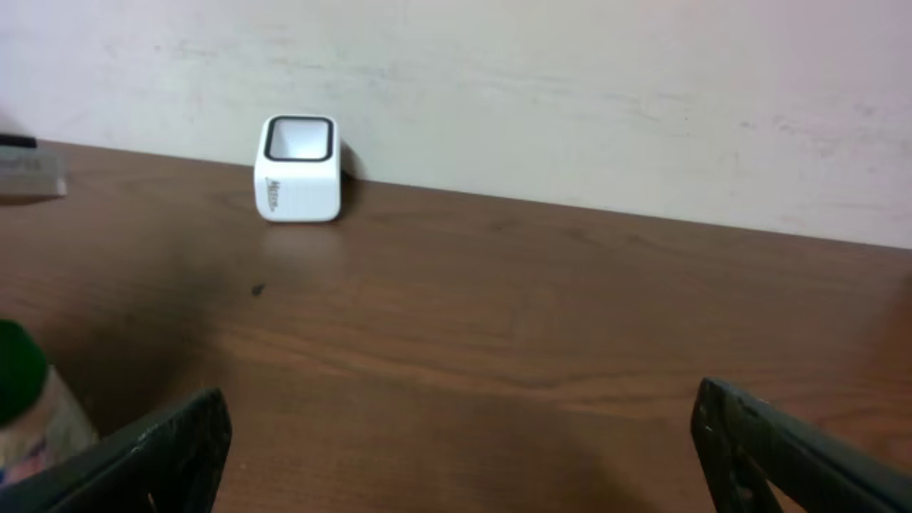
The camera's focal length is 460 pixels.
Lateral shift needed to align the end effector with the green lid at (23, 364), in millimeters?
The lateral move that lines the hand up with the green lid at (23, 364) is 185mm left.
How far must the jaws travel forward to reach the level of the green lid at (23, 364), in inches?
In the gripper's forward direction, the gap from the tips to the green lid at (23, 364) measures 3.4in.
